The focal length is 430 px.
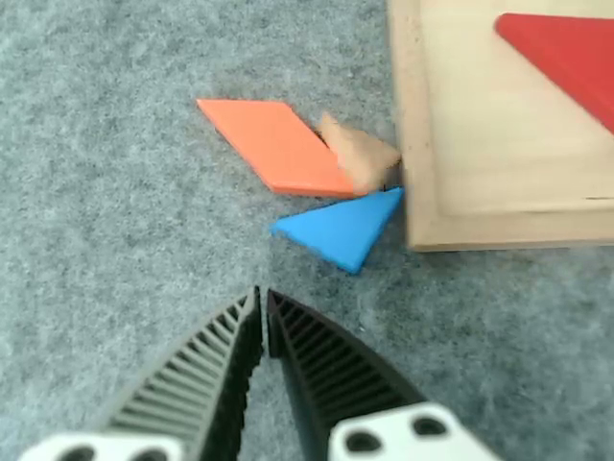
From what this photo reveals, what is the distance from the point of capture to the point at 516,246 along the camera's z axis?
14.3cm

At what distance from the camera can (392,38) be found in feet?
0.537

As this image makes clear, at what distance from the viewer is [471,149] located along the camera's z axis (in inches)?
6.23

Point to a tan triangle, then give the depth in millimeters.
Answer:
[357,158], 151 millimeters

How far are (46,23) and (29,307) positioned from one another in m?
0.126

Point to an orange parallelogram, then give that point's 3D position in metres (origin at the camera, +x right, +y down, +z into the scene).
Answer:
(279, 144), at (-0.009, -0.032, 0.158)

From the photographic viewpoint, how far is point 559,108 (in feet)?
0.526

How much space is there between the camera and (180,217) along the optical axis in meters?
0.164

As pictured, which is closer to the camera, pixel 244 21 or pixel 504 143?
pixel 504 143

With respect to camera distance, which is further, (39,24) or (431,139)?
(39,24)

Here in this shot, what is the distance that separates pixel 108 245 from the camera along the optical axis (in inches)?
6.46

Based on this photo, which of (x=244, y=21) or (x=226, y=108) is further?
(x=244, y=21)

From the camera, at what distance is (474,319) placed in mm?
145

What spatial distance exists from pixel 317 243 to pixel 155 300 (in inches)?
2.45

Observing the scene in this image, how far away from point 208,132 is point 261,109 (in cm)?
2.5

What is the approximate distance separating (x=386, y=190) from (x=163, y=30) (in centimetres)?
11.9

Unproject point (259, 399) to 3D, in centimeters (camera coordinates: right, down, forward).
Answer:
(-1.5, 5.5, 14.4)

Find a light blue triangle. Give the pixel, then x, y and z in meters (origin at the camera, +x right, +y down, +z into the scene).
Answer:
[341, 228], at (0.012, -0.001, 0.147)

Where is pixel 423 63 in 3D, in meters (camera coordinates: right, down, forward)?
(0.045, -0.063, 0.163)

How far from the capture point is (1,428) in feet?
0.487
